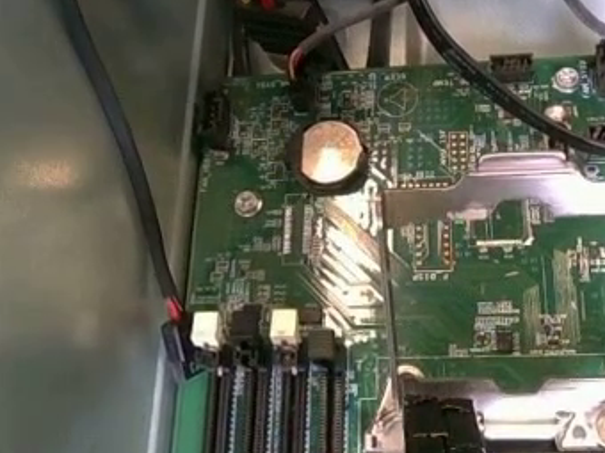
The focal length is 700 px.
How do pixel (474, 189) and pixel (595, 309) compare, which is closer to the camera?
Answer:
Pixel (474, 189)
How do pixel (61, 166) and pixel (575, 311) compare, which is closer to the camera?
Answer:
Pixel (61, 166)
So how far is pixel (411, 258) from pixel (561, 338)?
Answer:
Approximately 4.5 cm
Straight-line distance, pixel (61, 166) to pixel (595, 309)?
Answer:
Approximately 13.3 cm
